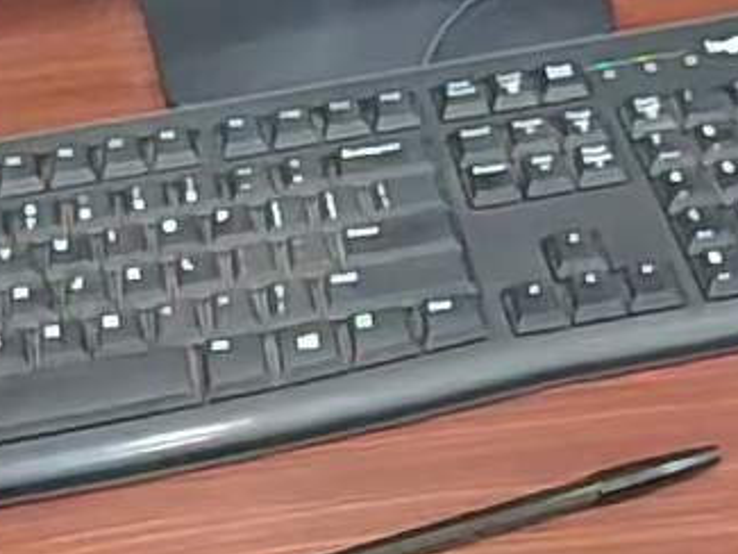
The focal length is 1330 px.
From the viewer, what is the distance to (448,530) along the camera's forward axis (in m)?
0.390

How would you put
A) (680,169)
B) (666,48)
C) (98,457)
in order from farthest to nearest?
(666,48) → (680,169) → (98,457)

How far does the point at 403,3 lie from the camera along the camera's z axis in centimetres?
55.0

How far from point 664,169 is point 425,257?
92mm

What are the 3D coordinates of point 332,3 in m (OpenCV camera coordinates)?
(-0.015, -0.114, 0.554)

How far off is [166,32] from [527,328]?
226mm

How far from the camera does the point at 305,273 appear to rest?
0.444 m

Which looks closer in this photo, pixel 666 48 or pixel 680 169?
pixel 680 169

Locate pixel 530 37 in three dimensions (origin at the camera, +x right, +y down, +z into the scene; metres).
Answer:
(0.064, -0.096, 0.535)

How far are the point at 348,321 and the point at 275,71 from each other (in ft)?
0.479

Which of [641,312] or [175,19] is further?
[175,19]

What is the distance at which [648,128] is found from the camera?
1.579ft

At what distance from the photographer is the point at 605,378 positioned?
1.386 ft

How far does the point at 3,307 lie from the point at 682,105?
9.90 inches

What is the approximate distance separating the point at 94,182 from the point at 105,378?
0.284ft

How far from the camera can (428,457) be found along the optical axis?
0.403 metres

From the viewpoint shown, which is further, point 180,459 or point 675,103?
point 675,103

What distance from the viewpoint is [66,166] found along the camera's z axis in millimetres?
481

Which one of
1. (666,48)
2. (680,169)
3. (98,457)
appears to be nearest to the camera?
(98,457)

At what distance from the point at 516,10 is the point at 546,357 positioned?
181mm

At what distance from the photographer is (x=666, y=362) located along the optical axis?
0.427 metres

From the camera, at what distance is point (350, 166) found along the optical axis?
0.474 meters

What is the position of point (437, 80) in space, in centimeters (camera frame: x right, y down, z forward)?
(2.6, -7.4, 50.3)
